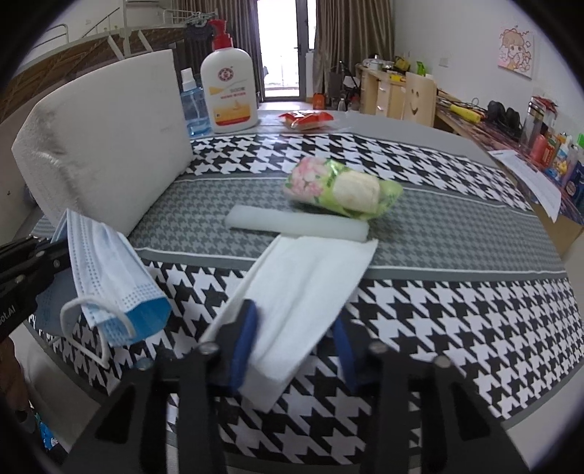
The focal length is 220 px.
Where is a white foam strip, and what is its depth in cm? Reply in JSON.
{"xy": [295, 224], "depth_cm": 16.4}
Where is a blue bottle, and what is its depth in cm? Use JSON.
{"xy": [193, 106], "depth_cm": 29.5}
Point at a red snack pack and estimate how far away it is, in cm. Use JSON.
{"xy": [306, 119], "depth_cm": 28.7}
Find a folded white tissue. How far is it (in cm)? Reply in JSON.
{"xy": [310, 280], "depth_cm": 13.6}
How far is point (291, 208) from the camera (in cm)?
18.9
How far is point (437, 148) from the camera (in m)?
0.28
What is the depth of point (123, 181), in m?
0.15
